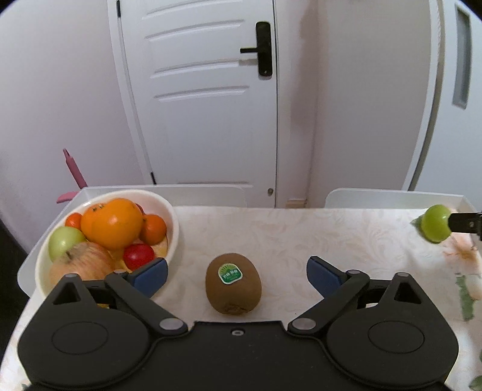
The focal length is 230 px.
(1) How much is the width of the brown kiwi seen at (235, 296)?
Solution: Approx. 0.049 m
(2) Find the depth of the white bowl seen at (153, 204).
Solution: Approx. 0.286 m
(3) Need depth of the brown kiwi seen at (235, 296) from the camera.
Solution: Approx. 0.174 m
